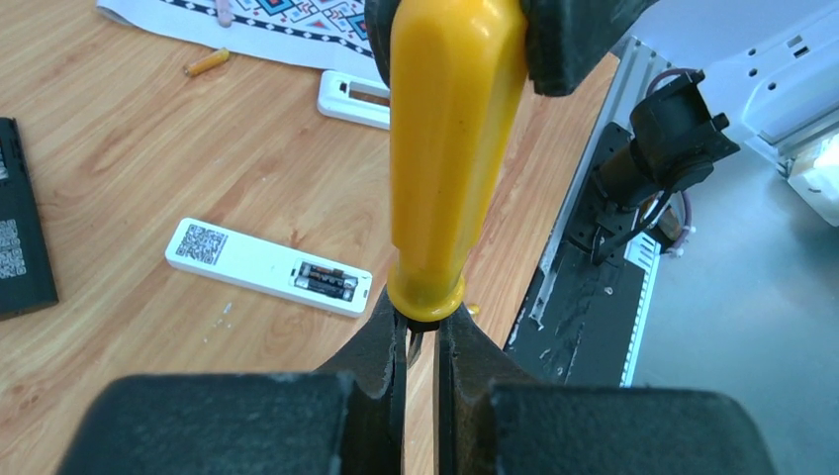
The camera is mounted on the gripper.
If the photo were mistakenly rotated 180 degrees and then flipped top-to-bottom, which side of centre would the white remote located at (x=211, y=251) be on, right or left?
right
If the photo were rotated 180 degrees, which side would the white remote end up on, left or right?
right
